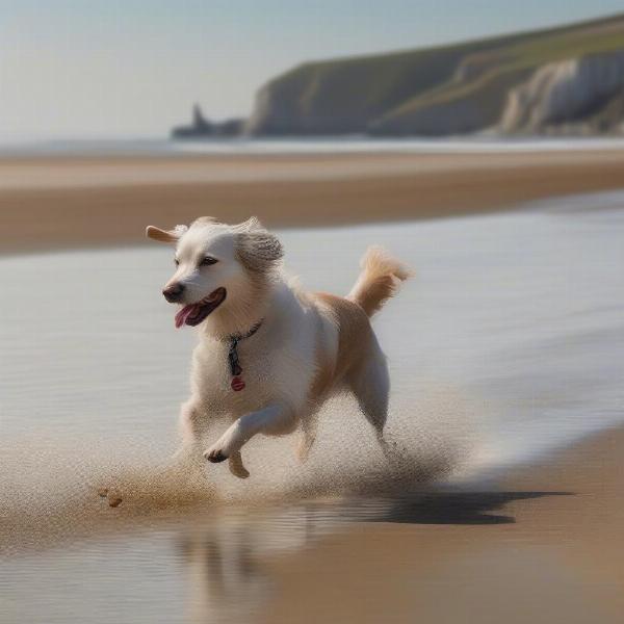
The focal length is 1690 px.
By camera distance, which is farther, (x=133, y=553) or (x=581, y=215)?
(x=581, y=215)

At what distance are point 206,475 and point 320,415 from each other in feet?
4.20

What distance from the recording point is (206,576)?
5527mm

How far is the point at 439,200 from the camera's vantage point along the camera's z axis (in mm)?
28016

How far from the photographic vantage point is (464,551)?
5.80m

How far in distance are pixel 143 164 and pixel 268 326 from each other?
147 feet

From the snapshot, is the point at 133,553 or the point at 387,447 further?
the point at 387,447

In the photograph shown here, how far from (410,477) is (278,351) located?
0.85 metres

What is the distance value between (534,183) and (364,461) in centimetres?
2588

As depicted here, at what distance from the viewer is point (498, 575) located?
546cm

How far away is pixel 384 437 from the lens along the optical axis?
7.84 meters

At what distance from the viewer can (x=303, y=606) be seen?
5105mm

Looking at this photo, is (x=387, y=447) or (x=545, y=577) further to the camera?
(x=387, y=447)

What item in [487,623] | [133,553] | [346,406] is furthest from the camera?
[346,406]

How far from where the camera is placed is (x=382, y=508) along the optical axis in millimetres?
6605

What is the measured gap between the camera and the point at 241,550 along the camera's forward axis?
5.89 meters

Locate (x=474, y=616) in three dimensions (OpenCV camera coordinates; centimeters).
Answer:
(48, 89, 498)

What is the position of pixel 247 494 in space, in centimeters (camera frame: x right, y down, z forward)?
(-26, 74, 681)

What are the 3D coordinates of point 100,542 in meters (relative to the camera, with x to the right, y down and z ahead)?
(-0.76, 0.82, 6.04)

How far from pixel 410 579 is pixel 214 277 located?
1.81 m

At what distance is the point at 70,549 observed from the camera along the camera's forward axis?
594cm

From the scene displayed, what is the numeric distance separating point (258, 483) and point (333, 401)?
4.82ft

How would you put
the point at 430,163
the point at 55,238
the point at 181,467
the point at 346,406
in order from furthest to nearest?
the point at 430,163 → the point at 55,238 → the point at 346,406 → the point at 181,467
